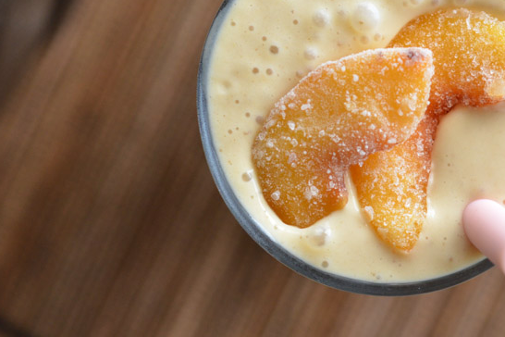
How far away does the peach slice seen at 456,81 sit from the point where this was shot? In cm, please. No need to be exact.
20 cm
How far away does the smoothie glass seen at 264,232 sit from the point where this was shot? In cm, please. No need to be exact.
22 cm
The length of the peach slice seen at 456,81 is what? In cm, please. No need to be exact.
5 cm
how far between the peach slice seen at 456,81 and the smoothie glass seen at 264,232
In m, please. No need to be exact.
0.05 m
